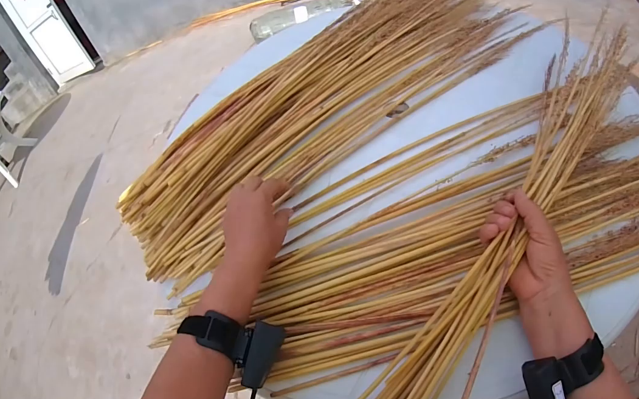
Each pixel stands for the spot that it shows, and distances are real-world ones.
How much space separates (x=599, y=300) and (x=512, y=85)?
0.401 metres

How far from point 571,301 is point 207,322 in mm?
356

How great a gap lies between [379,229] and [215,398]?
265 millimetres

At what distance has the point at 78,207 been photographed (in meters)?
1.834

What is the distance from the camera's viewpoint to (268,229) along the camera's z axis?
15.81 inches

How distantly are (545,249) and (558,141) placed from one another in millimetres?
157

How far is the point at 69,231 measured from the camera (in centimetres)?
175.0

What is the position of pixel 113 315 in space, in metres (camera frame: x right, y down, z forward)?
(-0.907, 0.454, 1.376)

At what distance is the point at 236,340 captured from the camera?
34.5cm

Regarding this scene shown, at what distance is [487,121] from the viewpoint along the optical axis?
1.680ft

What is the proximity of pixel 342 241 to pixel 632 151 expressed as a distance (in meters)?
0.452

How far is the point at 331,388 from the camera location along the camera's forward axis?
361 millimetres

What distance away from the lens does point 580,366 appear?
250mm

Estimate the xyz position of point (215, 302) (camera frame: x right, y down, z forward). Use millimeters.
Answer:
(-104, 97, 348)

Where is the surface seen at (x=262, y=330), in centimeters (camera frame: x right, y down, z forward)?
(-6.0, 12.9, 35.6)

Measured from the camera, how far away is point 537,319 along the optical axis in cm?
30.5

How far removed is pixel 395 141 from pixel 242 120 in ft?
0.811

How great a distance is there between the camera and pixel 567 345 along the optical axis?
0.270 metres
